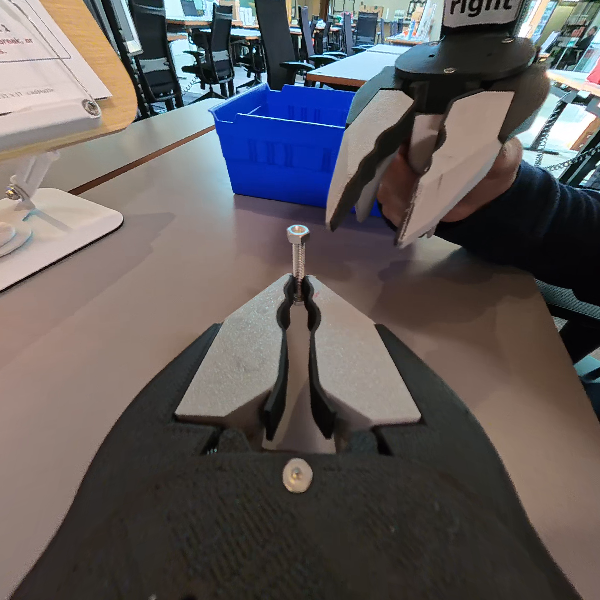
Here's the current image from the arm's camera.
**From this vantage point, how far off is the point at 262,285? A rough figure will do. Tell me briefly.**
The camera is 25 cm from the point at 262,285.

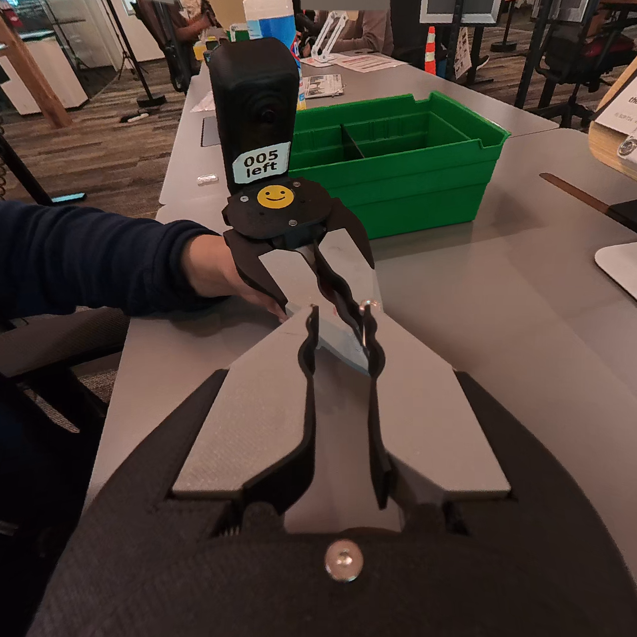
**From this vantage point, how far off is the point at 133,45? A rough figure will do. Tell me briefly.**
The camera is 535 cm from the point at 133,45.

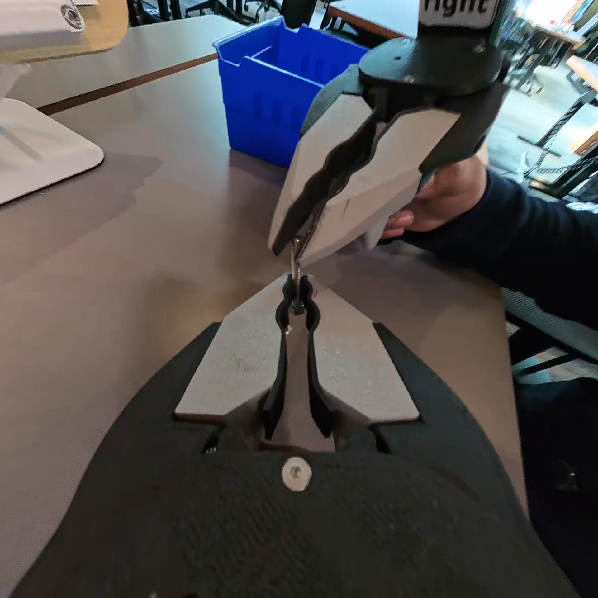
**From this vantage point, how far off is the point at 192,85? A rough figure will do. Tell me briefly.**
The camera is 42 cm from the point at 192,85.

